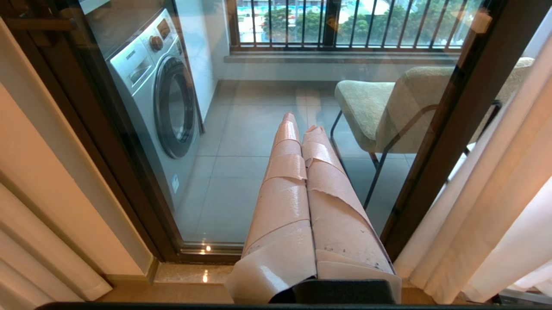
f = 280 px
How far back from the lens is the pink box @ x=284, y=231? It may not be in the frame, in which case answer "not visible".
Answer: not visible
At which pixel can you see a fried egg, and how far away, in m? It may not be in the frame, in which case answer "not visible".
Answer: not visible
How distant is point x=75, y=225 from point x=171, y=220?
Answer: 0.316m.
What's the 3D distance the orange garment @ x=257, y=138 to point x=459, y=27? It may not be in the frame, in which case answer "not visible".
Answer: not visible
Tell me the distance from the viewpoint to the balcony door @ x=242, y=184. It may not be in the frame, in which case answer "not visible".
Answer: 0.975m.
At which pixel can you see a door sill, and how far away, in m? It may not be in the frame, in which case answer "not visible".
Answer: x=207, y=249, 1.240m
